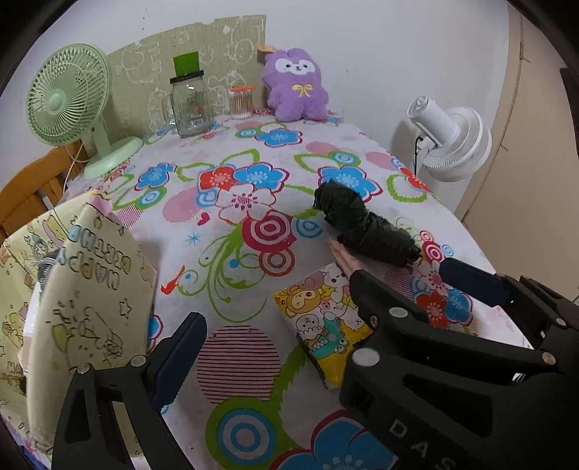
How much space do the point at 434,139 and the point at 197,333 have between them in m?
0.726

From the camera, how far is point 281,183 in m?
0.257

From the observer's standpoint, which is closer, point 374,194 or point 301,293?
point 301,293

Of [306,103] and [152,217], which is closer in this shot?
[152,217]

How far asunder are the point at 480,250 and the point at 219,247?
0.288 m

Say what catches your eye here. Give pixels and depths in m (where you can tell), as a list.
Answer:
- small swab jar (241, 103): 0.411 m
- glass jar (190, 104)
- green fan (68, 104)
- yellow paper gift bag (90, 289)
- yellow cartoon tissue pack (322, 325): 0.124 m

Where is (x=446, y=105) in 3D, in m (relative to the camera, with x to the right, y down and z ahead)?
(0.600, -0.570, 0.560)

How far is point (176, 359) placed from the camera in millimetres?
76

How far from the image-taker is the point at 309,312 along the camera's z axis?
0.129 meters

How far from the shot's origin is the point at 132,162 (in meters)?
0.335

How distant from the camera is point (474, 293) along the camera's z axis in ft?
0.346

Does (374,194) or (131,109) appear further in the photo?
(131,109)

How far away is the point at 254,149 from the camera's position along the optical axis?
32.1cm

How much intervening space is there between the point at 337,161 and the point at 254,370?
28.2 cm

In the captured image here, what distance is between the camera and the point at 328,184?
17.4 centimetres

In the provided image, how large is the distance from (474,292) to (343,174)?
21.6cm

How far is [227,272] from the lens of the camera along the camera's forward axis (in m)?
0.176

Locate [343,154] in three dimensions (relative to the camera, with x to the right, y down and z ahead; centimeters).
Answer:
(7.9, -15.2, 31.3)
